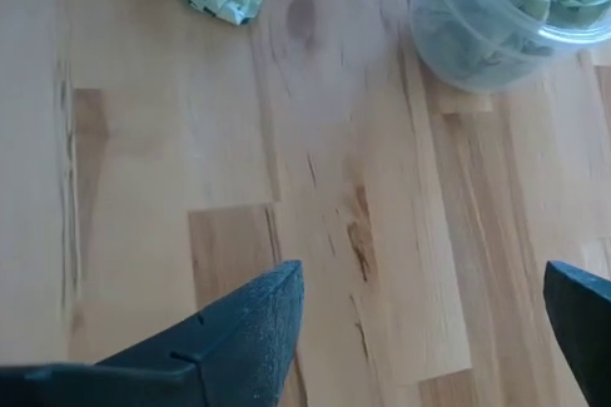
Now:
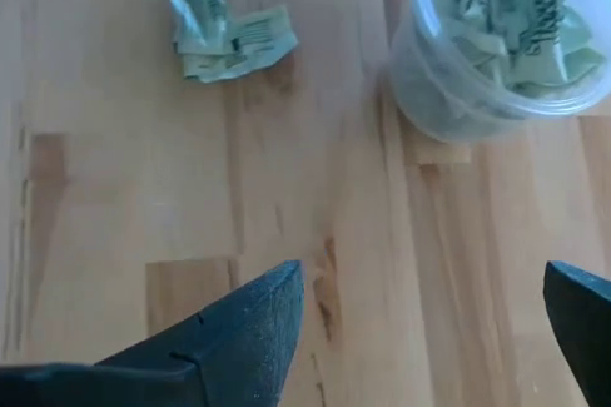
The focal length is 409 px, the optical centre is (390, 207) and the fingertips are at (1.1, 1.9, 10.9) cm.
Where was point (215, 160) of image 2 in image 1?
[246, 109]
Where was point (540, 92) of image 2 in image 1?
[567, 20]
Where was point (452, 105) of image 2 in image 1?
[478, 45]
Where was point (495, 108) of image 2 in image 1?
[522, 38]
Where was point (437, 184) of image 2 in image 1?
[461, 133]
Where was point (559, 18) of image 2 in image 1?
out of view
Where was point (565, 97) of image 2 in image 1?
[590, 27]
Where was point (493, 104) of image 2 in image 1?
[522, 35]
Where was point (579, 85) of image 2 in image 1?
[603, 18]
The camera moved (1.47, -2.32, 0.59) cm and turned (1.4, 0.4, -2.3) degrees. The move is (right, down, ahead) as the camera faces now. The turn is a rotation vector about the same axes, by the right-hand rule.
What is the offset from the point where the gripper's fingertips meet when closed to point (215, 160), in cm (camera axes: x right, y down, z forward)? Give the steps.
In image 1: (246, 109)
Lens distortion: small
Corrected for the turn = (246, 109) rotated by (-1.4, -0.4, 2.3) degrees = (247, 114)
Disparity in y = 114 - 160 = -46 px
Pixels from centre = 114 - 207 = -93 px
Depth = (focal length * move down - pixels from centre * move ahead) / disparity = (409 * (-2.32) - (-93) * 0.59) / (-46) = (-948.88 - (-54.87)) / (-46) = -894.01 / (-46) = 19.4 cm
Right of the camera = (x - centre x) * depth / focal length = (215 - 390) * 19.4 / 409 = -8.3 cm
Down from the camera = (y - centre y) * depth / focal length = (160 - 207) * 19.4 / 409 = -2.2 cm
From the fingertips = (right, down, depth) - fingertips = (-8.3, -2.2, 19.4) - (1.1, 1.9, 10.9) = (-9.4, -4.1, 8.5) cm
If I closed now, would that point be between the fingertips? no
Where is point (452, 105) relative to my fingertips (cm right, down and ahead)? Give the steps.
In image 1: (478, 45)
Lens distortion: small
Corrected for the turn = (478, 45) rotated by (-1.4, -0.4, 2.3) degrees = (480, 60)
Disparity in y = 60 - 105 = -45 px
Pixels from centre = 60 - 207 = -147 px
Depth = (focal length * move down - pixels from centre * move ahead) / disparity = (409 * (-2.32) - (-147) * 0.59) / (-45) = (-948.88 - (-86.73)) / (-45) = -862.15 / (-45) = 19.2 cm
Right of the camera = (x - centre x) * depth / focal length = (452 - 390) * 19.2 / 409 = 2.9 cm
Down from the camera = (y - centre y) * depth / focal length = (105 - 207) * 19.2 / 409 = -4.8 cm
From the fingertips = (right, down, depth) - fingertips = (2.9, -4.8, 19.2) - (1.1, 1.9, 10.9) = (1.8, -6.7, 8.3) cm
If I closed now, would that point be between the fingertips? no
